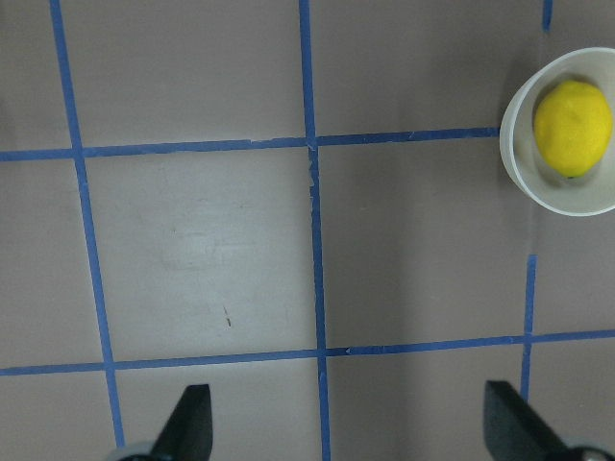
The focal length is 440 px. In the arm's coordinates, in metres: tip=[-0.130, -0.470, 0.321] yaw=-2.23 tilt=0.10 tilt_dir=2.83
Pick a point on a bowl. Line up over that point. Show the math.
Bowl: pixel (586, 196)
Going straight down, the gripper lands at: (310, 224)
Offset right in the picture ≈ 0.274 m
Offset up in the picture ≈ 0.032 m
Picture right, in the arm's axes = (cos(yaw), sin(yaw)) = (cos(-2.23), sin(-2.23)) = (-0.612, -0.790)
Picture up, in the arm's axes = (-sin(yaw), cos(yaw)) = (0.790, -0.612)
Move = offset right × picture right + offset up × picture up = 0.274 × (-0.612, -0.790) + 0.032 × (0.790, -0.612) = (-0.142, -0.236) m
Target = tip + move = (-0.130, -0.470) + (-0.142, -0.236) = (-0.272, -0.706) m
Length of the move = √((-0.142)² + (-0.236)²) = 0.275 m
Lined up before the move (within 0.02 m)? 0.275 ≥ 0.02, so no
